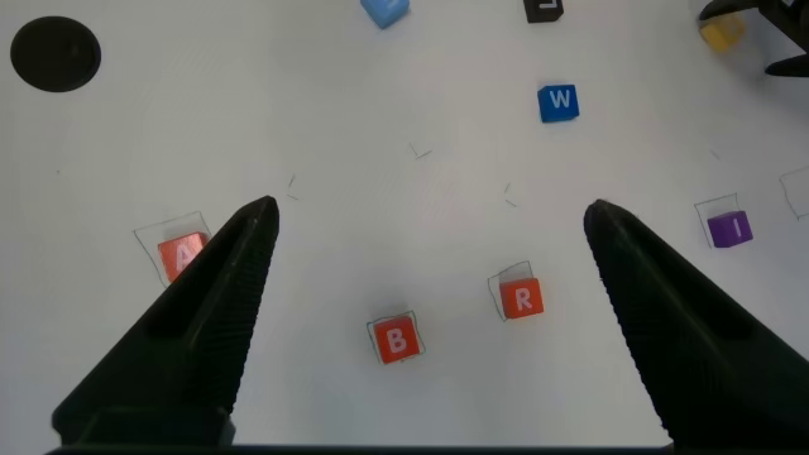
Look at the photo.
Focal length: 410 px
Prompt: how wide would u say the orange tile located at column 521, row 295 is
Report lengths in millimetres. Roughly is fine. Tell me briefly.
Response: 33 millimeters wide.

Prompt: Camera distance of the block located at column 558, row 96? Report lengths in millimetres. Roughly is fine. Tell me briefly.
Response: Roughly 360 millimeters from the viewpoint.

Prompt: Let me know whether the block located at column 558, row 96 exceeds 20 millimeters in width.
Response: yep

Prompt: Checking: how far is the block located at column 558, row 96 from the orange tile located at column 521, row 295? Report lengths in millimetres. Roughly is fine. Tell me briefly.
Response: Roughly 178 millimeters in a straight line.

